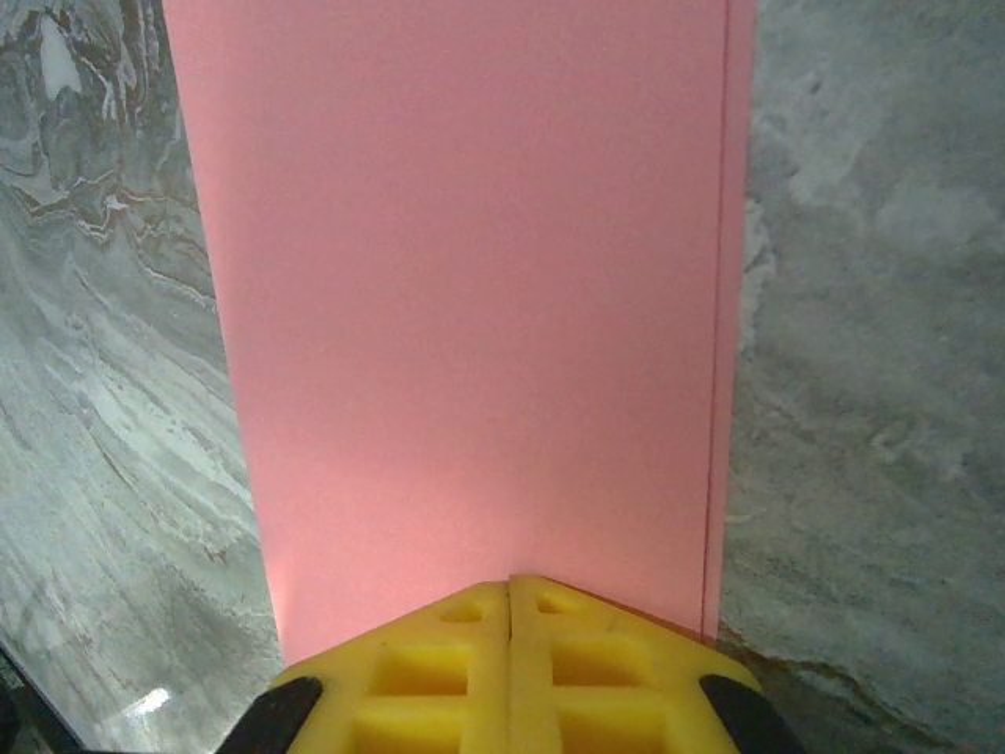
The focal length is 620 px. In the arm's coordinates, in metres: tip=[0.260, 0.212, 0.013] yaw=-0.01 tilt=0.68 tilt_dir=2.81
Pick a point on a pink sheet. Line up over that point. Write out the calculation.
Pink sheet: at (465, 200)
Where the gripper would land: (519, 603)
Error right in the image ~ -0.007 m
Error up in the image ~ 0.060 m
Image right, in the arm's axes = (cos(yaw), sin(yaw)) = (cos(-0.01), sin(-0.01)) = (1.000, -0.010)
Image up, in the arm's axes = (-sin(yaw), cos(yaw)) = (0.010, 1.000)
Move = error right * image right + error up * image up = -0.007 * (1.000, -0.010) + 0.060 * (0.010, 1.000) = (-0.006, 0.060) m
Target = tip + move = (0.260, 0.212) + (-0.006, 0.060) = (0.254, 0.272) m
Distance to move = sqrt((-0.006)**2 + 0.060**2) = 0.060 m
Lined up to begin with (within 0.02 m)? 0.060 >= 0.02, so no
